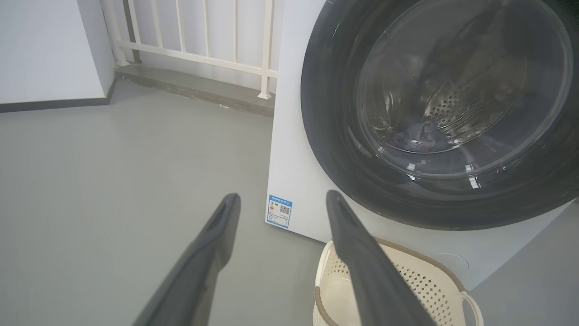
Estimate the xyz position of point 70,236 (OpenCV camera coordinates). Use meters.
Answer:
(-0.562, 0.197, 0.534)

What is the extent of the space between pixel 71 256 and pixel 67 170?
405 millimetres

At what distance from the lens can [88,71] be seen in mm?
1105

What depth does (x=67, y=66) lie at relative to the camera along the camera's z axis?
1056 millimetres

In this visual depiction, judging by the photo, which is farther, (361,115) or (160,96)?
(160,96)

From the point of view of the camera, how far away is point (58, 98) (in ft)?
3.620

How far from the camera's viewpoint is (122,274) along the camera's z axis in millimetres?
475

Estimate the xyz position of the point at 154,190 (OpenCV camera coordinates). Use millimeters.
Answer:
(-440, 101, 703)

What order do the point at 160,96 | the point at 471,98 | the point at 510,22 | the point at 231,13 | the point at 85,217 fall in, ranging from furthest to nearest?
1. the point at 160,96
2. the point at 231,13
3. the point at 85,217
4. the point at 471,98
5. the point at 510,22

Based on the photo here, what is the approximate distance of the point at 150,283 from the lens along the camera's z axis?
0.465 meters

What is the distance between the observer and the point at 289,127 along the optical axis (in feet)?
1.464

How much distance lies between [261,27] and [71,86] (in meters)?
1.053

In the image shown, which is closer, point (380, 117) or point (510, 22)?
point (510, 22)

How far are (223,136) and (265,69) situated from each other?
1.322 ft

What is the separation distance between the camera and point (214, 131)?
1.062 meters

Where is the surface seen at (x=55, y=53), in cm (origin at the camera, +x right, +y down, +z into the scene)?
(-116.0, -52.6, 101.2)

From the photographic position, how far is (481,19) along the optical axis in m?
0.284

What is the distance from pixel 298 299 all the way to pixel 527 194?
46.2 cm

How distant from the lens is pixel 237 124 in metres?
1.139

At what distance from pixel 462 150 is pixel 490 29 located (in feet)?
0.632

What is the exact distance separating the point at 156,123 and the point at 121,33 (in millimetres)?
754

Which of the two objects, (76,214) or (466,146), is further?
(76,214)

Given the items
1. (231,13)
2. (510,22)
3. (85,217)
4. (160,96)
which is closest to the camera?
(510,22)
